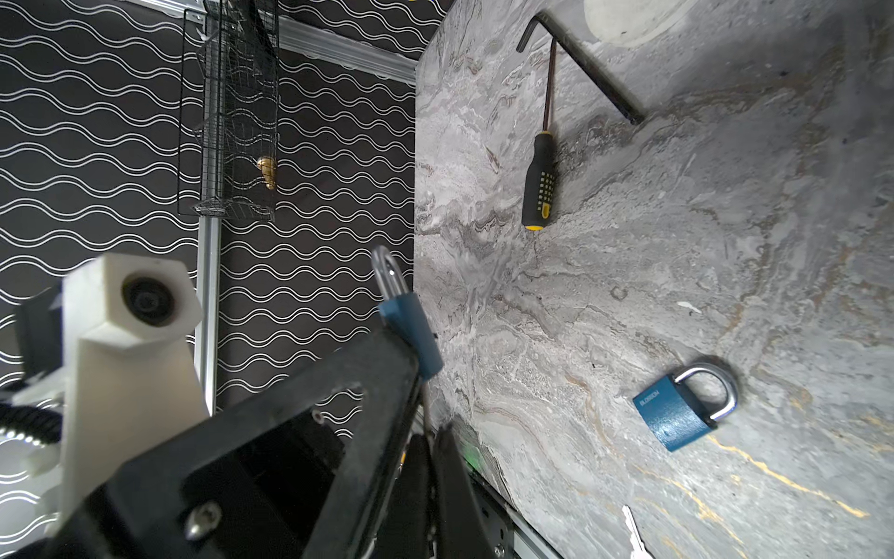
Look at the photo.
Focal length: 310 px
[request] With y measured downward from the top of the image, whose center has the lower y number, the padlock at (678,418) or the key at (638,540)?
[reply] The padlock
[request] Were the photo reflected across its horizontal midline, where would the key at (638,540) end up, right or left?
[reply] Right
